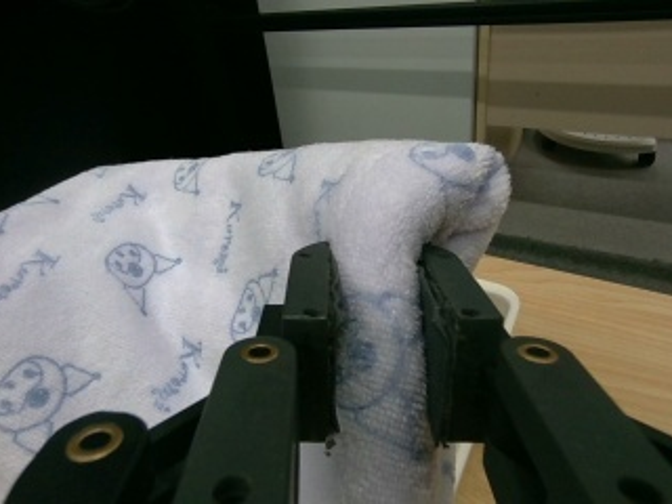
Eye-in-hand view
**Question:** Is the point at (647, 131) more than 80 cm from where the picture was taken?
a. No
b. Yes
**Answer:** b

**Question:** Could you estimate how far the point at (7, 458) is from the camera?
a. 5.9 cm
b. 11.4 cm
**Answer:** b

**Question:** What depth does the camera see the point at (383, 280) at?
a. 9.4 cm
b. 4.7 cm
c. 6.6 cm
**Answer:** a

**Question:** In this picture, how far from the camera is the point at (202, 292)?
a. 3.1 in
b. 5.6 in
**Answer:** b

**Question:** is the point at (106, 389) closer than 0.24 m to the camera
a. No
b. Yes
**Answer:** b

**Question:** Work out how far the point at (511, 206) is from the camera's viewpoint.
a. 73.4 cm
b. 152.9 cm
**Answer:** b

